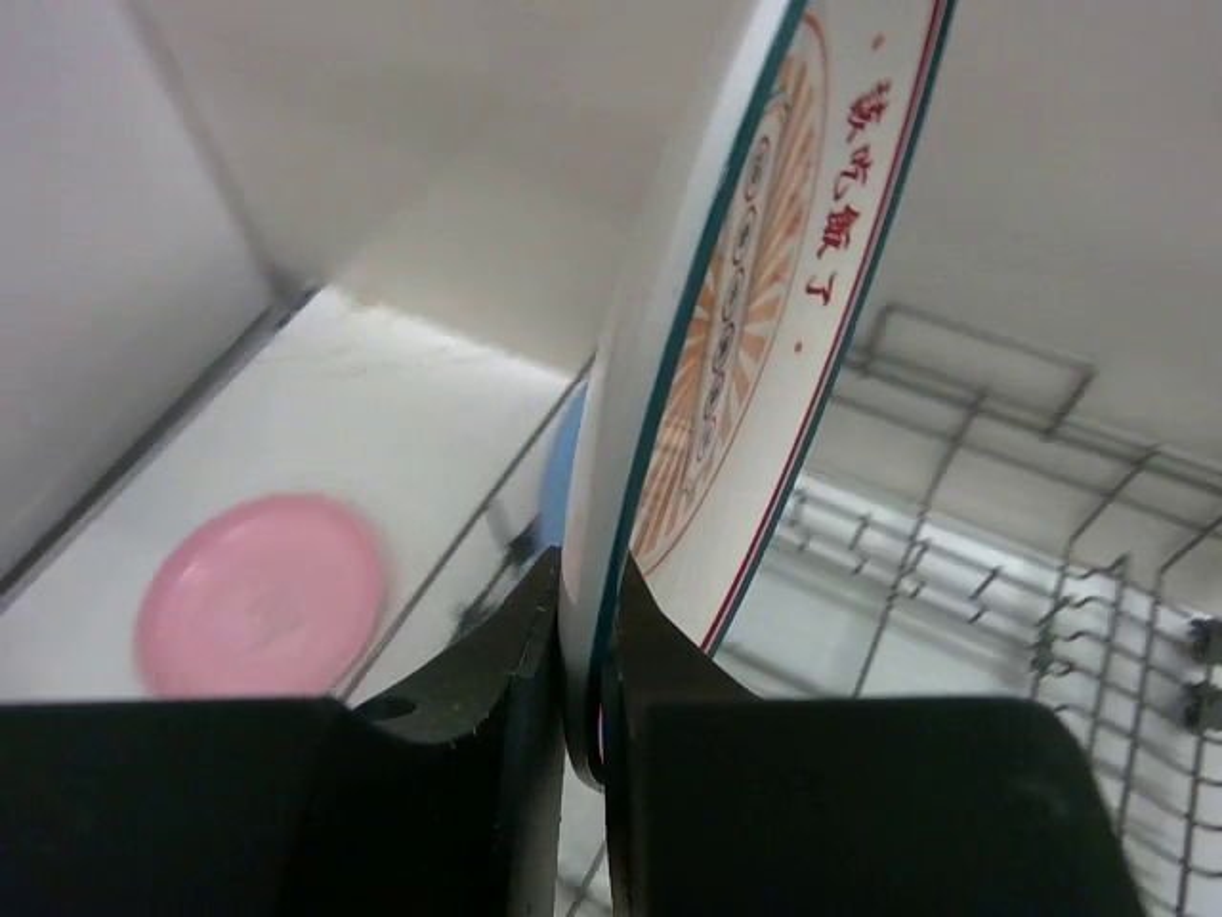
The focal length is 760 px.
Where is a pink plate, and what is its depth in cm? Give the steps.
Position in the image: (264, 602)
Edge pixels: (146, 596), (382, 596)
Size in the image = 382 − 146 = 236 px
Actual size ≈ 19.8 cm
Depth = focal length × actual size / size in the image = 760 × 19.8 / 236 = 63.8 cm
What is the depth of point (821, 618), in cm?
57.8
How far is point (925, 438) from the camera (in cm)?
55.9
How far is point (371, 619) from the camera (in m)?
0.594
